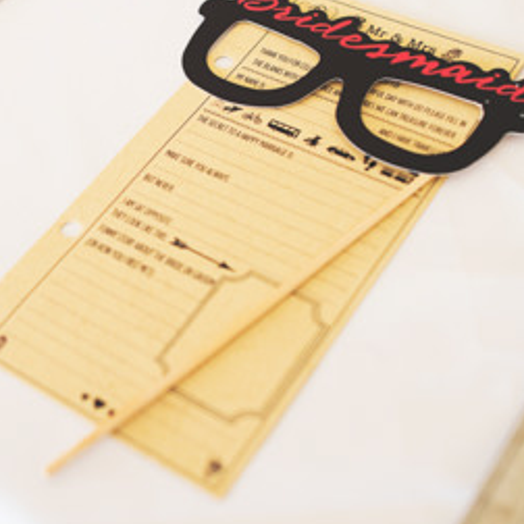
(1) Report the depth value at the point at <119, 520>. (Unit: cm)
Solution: Roughly 35.4 centimetres from the viewpoint.
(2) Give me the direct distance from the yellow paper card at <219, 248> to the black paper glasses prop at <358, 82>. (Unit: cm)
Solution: Estimated: 8.4 centimetres.
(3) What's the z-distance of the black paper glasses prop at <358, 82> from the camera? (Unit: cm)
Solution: It's roughly 44.4 centimetres from the lens.
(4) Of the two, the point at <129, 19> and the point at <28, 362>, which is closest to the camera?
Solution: The closer one is the point at <28, 362>.
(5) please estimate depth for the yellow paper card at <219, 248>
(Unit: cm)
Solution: About 41.0 centimetres.
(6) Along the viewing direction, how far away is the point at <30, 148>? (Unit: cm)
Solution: Around 45.2 centimetres.
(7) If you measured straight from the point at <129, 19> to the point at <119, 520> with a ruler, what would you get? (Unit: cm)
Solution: I get 21.5 centimetres.
